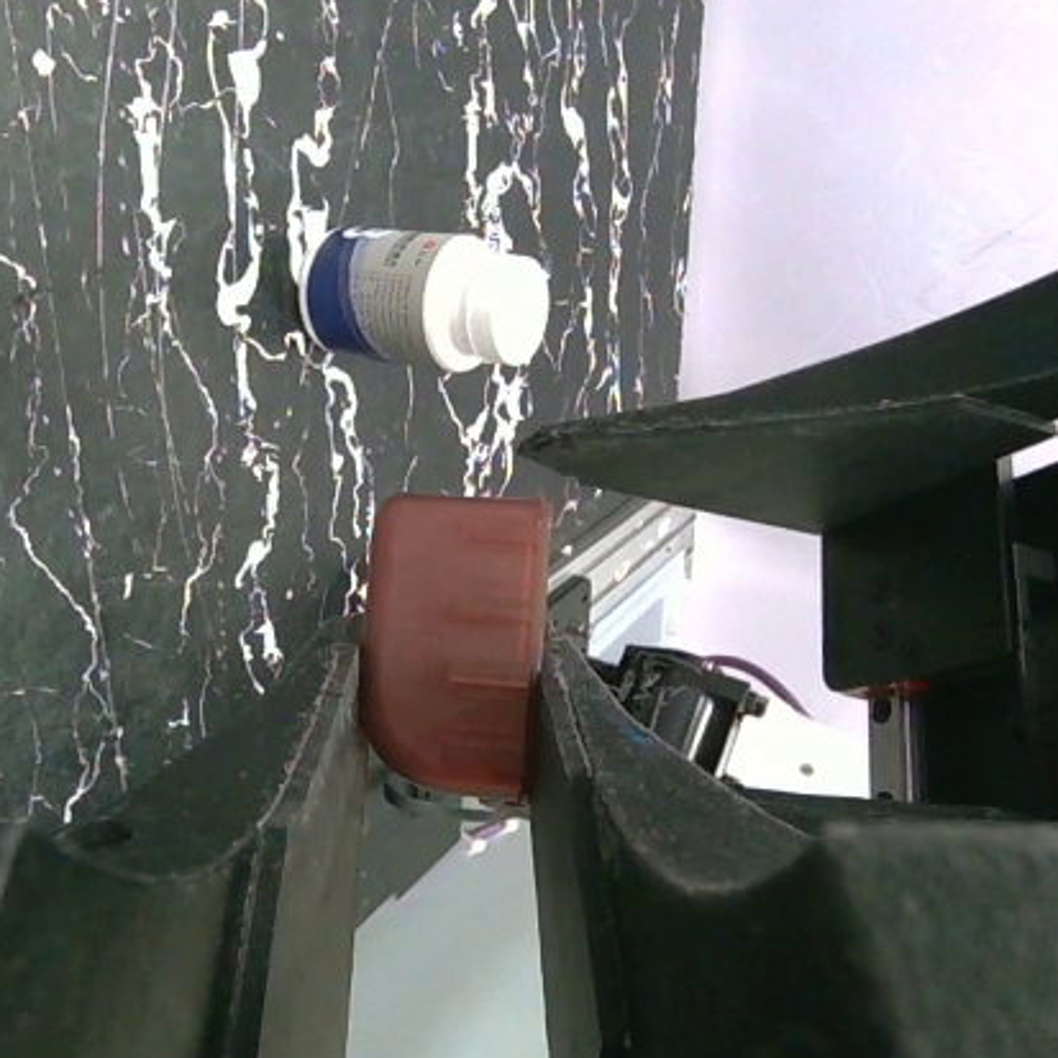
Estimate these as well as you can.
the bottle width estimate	46 mm.
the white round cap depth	359 mm.
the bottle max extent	96 mm.
